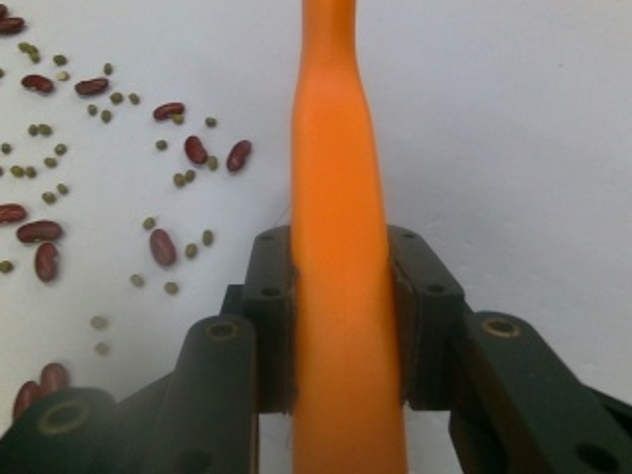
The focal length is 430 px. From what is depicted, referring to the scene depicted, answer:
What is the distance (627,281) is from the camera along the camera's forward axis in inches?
6.60

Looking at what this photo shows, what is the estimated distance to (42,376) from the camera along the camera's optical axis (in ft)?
0.474

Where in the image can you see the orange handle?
[342,245]

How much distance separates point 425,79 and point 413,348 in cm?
16.4

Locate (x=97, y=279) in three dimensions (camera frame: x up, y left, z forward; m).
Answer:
(-0.016, 0.084, 0.161)

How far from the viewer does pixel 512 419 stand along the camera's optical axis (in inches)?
2.11

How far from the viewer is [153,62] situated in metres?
0.207

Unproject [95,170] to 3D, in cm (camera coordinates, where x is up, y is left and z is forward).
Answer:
(2.9, 9.5, 18.1)

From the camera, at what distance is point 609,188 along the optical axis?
184mm

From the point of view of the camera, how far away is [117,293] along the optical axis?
0.521 feet

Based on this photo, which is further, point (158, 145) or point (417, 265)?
point (158, 145)

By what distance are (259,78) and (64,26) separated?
110 mm

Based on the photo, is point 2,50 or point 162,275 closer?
point 162,275

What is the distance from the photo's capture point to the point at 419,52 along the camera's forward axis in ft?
0.702

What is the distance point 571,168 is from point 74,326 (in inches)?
8.30

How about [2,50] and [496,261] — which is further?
[2,50]

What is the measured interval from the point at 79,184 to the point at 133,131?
3.3cm

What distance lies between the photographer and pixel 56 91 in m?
0.198
